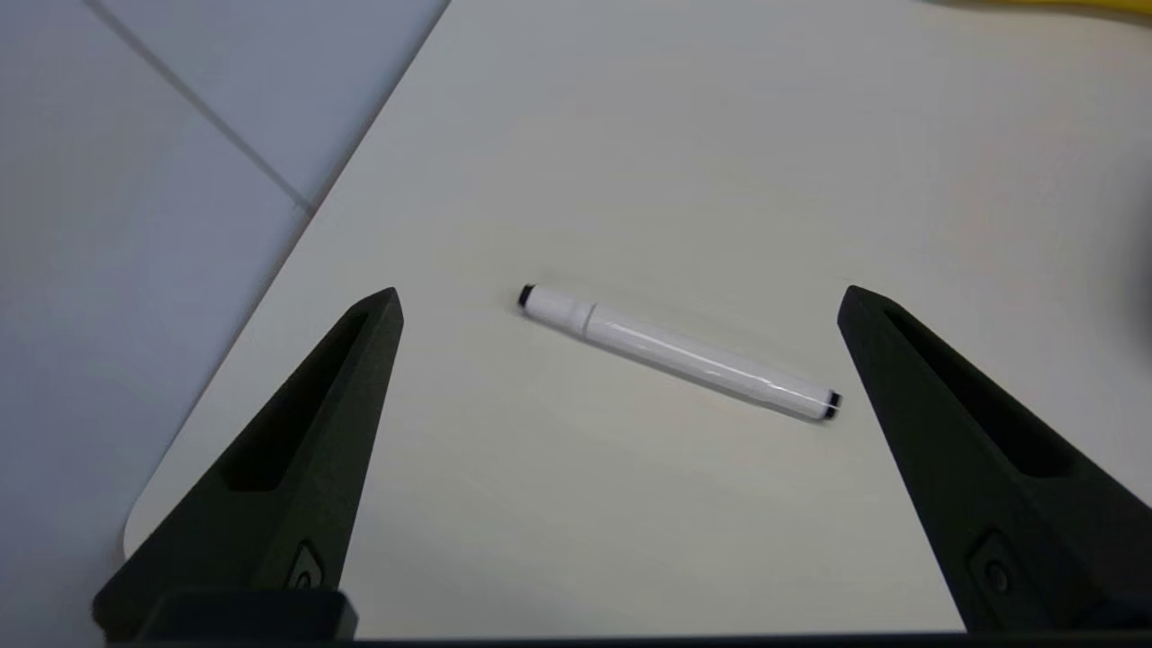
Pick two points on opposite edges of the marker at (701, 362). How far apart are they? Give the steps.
True size ≈ 16.0 cm
Edges: (520, 296), (836, 412)
Size in pixels = √((836 − 520)² + (412 − 296)²) = 337 px
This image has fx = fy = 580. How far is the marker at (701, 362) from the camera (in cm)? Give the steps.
Distance from the camera = focal length × true size ÷ size in pixels = 580 × 16.0 ÷ 337 = 27.5 cm
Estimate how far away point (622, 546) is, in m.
0.25
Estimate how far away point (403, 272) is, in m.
0.31
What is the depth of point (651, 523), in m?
0.26
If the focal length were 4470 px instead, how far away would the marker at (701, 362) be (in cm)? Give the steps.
Distance from the camera = focal length × true size ÷ size in pixels = 4470 × 16.0 ÷ 337 = 212.2 cm
